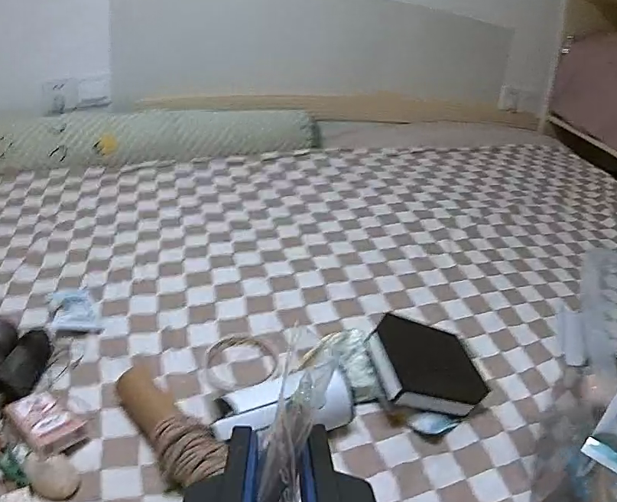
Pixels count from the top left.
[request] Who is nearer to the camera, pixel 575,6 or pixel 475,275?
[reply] Pixel 475,275
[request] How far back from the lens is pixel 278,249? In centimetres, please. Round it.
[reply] ~74 centimeters
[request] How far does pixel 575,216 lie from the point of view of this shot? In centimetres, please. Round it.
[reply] ~98 centimeters
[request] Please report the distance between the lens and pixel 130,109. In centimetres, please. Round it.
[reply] ~107 centimeters
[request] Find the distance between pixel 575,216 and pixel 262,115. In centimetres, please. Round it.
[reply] ~78 centimeters
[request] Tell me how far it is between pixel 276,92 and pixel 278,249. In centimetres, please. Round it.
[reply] ~61 centimeters
